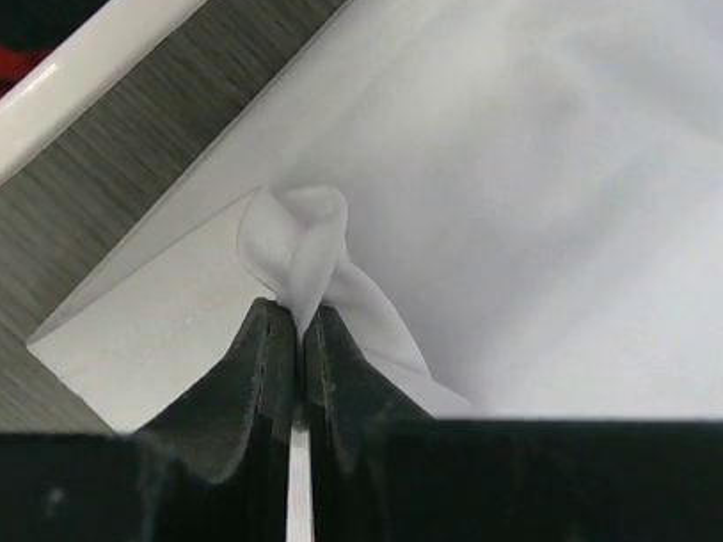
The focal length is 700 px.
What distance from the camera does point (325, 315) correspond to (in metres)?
0.14

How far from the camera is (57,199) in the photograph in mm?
179

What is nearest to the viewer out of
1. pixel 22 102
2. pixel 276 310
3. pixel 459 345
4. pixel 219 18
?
pixel 22 102

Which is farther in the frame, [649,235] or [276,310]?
[649,235]

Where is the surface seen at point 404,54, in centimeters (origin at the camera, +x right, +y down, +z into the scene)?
(1.1, -5.9, 18.7)

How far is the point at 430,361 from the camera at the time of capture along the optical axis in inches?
8.13

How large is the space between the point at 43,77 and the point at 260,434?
60mm

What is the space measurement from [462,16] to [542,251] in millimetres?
70

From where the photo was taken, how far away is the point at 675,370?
22.1 cm

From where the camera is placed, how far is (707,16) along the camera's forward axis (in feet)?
0.62

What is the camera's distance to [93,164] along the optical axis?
7.05 inches

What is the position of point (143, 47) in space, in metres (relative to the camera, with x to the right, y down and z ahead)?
(-0.033, -0.034, 0.101)

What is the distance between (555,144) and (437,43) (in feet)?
0.14

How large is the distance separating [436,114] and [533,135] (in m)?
0.03

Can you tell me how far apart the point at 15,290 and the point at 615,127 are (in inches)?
6.81

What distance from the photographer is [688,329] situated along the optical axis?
0.22 meters

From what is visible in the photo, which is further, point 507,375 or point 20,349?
point 507,375

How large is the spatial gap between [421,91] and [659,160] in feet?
0.24

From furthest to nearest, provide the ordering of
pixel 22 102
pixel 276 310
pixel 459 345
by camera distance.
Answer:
pixel 459 345
pixel 276 310
pixel 22 102

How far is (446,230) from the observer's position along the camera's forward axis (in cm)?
19.9

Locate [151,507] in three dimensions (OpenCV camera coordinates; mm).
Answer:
(-11, 13, 37)

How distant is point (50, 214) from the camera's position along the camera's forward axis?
18.0 centimetres

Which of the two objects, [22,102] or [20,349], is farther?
[20,349]
